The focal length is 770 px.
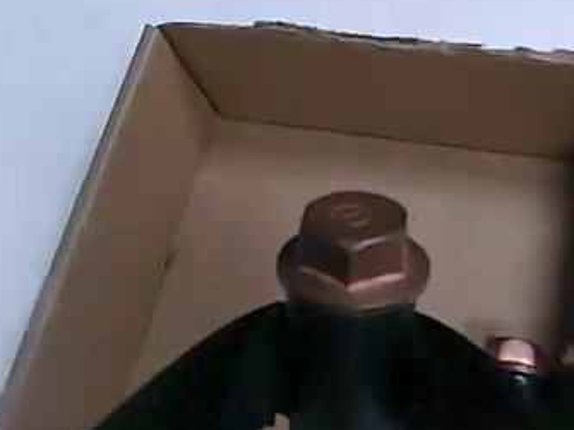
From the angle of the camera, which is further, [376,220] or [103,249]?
[103,249]

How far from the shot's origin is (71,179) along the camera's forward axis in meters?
0.28

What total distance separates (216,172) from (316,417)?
0.15 metres

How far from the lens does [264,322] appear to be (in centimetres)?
12.4

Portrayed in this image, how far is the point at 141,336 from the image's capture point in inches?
9.48

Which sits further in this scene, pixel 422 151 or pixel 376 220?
pixel 422 151

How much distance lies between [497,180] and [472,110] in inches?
1.03

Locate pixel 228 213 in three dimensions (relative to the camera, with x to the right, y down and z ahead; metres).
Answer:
(-0.019, -0.001, 0.256)

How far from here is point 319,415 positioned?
0.397ft

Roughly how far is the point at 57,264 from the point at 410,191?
107 millimetres

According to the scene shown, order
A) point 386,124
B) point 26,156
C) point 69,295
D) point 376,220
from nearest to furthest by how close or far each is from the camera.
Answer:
point 376,220 < point 69,295 < point 386,124 < point 26,156

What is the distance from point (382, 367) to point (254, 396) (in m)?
0.02

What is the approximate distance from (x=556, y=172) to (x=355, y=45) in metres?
0.08

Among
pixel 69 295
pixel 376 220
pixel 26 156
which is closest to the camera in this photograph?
pixel 376 220

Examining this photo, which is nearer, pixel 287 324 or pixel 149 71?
pixel 287 324

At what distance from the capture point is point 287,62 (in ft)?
0.76

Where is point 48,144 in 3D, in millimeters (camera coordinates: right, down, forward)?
(-84, -25, 289)

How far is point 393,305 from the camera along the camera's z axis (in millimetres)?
111

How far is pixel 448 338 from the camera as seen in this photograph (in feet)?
0.40

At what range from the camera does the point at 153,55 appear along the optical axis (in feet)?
0.75

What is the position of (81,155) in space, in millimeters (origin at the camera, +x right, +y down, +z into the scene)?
(-72, -21, 284)

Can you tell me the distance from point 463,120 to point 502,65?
0.03 meters

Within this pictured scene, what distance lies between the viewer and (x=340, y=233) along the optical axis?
0.11 m
